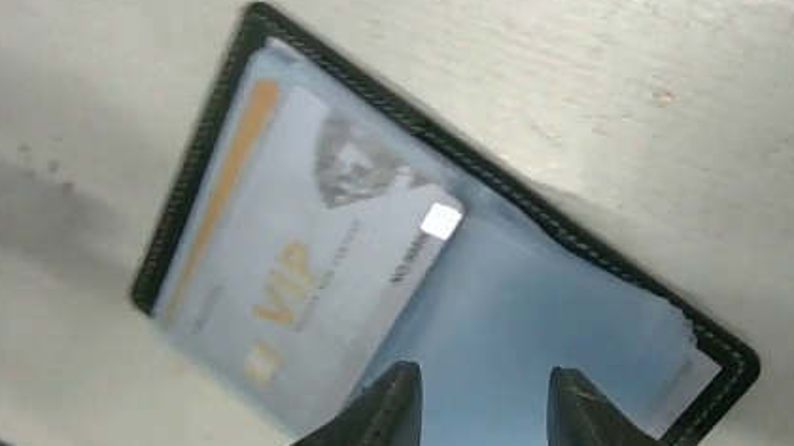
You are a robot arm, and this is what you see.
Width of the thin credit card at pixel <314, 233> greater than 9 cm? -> no
